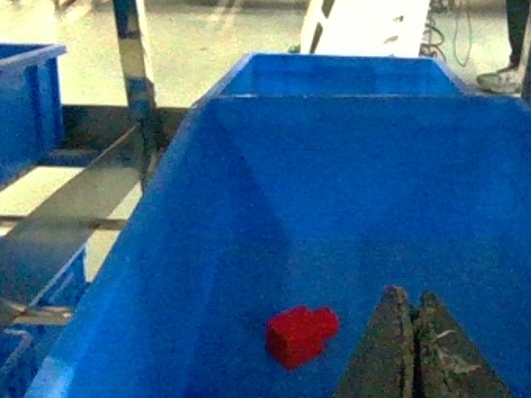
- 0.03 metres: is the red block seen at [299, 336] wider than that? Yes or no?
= yes
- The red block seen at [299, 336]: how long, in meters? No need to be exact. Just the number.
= 0.06
